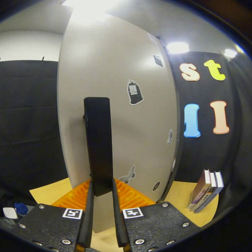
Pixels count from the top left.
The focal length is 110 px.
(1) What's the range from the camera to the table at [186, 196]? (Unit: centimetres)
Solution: Close to 50 cm.
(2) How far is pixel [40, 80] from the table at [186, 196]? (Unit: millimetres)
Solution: The distance is about 1677 mm.
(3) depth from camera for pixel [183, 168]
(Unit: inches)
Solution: About 36 in from the camera.
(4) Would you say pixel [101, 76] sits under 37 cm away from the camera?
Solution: yes
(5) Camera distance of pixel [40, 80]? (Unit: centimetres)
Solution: Maybe 87 cm.
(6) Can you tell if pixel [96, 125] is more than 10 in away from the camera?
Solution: no
